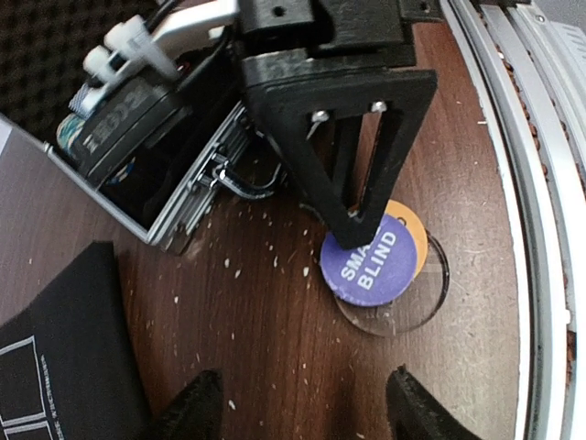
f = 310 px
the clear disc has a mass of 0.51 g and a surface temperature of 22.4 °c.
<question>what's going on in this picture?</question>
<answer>a black robot gripper is reaching down to some round discs on a dark wood-look surface, with an open metal-edged case and other items around it.</answer>
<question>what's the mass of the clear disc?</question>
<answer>0.51 g</answer>
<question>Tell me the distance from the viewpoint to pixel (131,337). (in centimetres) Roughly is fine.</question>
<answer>The camera is 18 centimeters from pixel (131,337).</answer>
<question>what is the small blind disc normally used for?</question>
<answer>it marks which poker player has to post the small blind bet.</answer>
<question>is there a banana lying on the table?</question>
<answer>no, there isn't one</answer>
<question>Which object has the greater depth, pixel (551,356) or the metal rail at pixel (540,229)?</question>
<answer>The metal rail at pixel (540,229) is deeper.</answer>
